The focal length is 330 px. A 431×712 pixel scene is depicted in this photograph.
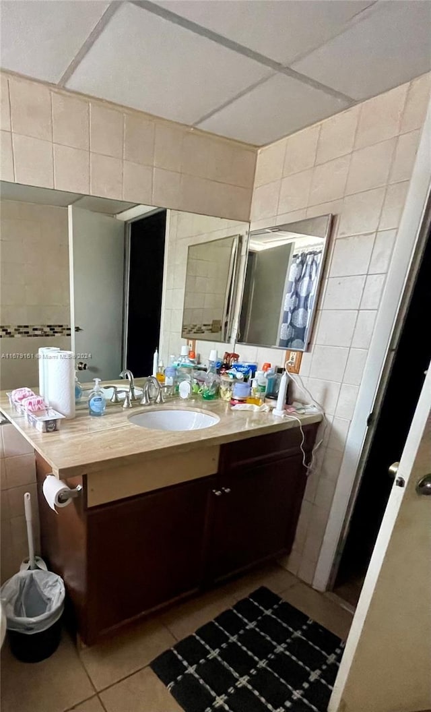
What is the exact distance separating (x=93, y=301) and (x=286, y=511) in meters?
1.37

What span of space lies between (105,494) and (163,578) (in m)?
0.50

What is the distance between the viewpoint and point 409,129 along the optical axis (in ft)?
3.92

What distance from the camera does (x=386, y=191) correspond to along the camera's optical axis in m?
1.27

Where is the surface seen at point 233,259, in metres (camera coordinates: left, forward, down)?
(-0.10, 1.88, -0.55)

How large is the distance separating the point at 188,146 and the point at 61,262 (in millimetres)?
806

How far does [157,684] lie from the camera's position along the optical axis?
1.15m

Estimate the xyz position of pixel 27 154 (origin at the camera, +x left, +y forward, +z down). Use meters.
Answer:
(0.71, 1.22, -0.75)

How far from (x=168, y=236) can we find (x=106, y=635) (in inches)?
65.8

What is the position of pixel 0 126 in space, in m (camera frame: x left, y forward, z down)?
(0.76, 1.16, -0.81)

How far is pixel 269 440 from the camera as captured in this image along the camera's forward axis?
1.41 meters

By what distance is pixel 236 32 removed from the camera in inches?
37.7

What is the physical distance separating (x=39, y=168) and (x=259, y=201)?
1.06 m

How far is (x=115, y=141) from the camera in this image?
137 cm

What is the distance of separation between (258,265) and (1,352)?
1.32 meters

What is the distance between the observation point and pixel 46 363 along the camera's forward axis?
1.20m

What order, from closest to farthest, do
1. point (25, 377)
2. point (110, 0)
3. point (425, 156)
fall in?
point (110, 0) < point (425, 156) < point (25, 377)

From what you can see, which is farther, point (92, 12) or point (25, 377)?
point (25, 377)

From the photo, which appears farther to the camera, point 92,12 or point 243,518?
point 243,518

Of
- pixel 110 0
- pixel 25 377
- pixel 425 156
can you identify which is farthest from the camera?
pixel 25 377

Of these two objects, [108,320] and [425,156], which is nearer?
[425,156]

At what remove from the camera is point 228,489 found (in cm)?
134

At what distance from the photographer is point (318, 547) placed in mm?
1577
